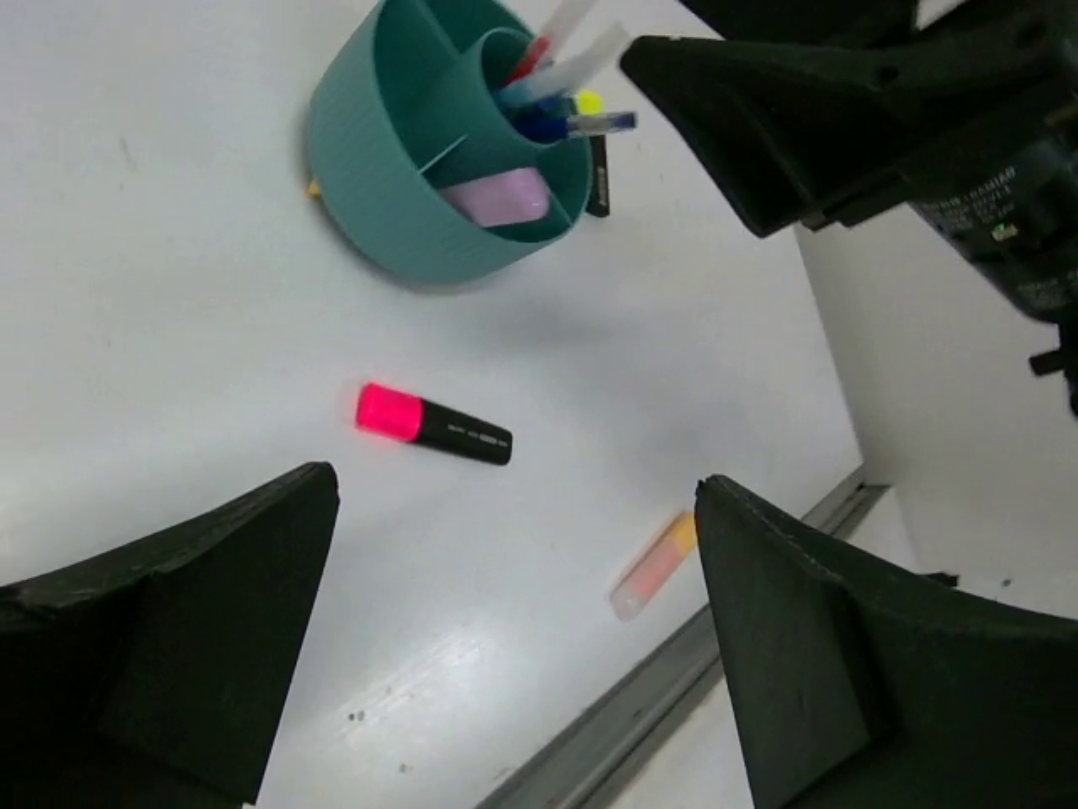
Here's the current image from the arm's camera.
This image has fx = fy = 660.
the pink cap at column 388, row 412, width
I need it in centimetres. 2.4 cm
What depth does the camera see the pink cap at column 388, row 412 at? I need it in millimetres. 364 mm
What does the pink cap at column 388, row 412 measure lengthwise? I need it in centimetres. 3.5 cm
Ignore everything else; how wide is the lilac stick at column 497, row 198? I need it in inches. 0.9 in
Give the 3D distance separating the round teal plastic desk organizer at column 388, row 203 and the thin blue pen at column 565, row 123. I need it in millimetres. 98 mm
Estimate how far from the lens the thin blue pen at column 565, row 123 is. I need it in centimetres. 33.6 cm
